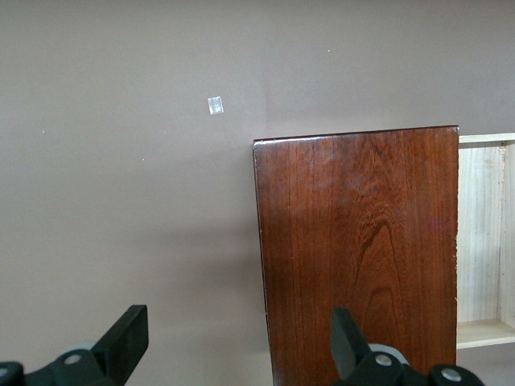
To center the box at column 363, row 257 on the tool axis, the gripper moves 143 mm to the right and 37 mm down.
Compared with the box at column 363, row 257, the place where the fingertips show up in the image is lower.
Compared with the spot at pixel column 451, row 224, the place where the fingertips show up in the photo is lower.
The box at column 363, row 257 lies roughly 276 mm from the fingertips.
